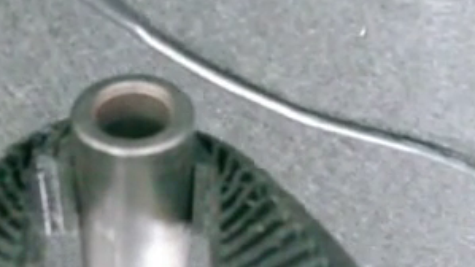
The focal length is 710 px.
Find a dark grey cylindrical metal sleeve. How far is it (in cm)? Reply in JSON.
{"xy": [132, 121], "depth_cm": 12.6}
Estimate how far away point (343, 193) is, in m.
0.209
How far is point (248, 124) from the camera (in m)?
0.195
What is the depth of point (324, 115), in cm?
19.5
